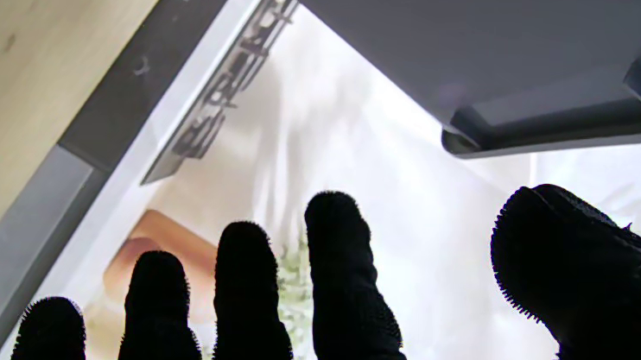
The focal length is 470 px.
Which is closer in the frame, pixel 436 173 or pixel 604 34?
pixel 604 34

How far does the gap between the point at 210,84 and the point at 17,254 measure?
286 mm

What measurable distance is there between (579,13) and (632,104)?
0.114ft

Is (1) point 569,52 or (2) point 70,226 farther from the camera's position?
(2) point 70,226

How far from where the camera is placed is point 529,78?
16.1 cm

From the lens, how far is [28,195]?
1.643 ft

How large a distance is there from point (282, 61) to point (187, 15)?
0.410 ft

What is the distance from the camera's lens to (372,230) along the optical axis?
55.5 cm

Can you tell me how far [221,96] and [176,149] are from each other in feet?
0.268

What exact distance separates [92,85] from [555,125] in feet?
1.559

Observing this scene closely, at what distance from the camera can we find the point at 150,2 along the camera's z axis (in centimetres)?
51.8

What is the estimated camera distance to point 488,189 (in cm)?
58.0

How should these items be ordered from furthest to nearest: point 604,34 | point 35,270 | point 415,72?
point 35,270 → point 415,72 → point 604,34

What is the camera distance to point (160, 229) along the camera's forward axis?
1.705 feet

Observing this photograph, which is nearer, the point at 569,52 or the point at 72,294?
the point at 569,52

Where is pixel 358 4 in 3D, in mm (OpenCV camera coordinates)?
(14, -67, 182)

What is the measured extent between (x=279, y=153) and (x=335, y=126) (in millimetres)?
74

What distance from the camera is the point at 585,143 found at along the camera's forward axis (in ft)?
0.530

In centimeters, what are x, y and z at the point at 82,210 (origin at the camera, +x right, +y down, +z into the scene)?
(-26.7, 3.4, 50.9)

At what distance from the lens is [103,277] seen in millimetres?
507

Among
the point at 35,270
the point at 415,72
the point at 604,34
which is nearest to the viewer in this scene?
the point at 604,34

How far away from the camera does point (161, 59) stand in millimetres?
539

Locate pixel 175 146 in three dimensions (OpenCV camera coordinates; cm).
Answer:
(-16.7, -3.9, 53.1)
